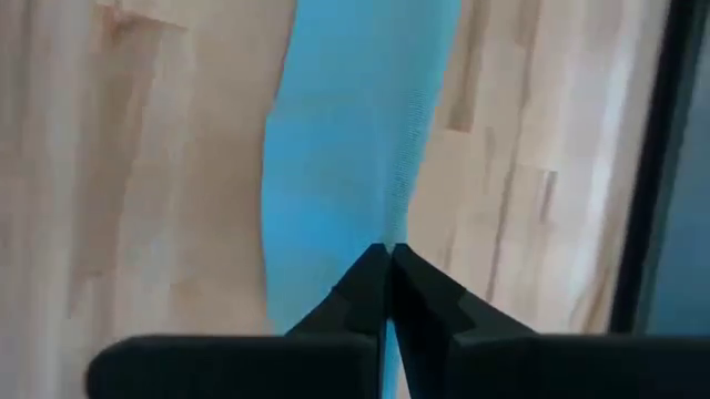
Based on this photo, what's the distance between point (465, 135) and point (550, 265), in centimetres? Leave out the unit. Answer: 14
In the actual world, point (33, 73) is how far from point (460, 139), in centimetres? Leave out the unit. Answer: 23
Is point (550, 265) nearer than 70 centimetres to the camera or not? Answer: yes
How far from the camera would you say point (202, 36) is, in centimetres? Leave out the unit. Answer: 18
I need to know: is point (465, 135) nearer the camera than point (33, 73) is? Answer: no
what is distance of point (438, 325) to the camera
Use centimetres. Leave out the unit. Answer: 6
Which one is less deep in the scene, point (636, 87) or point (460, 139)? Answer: point (460, 139)
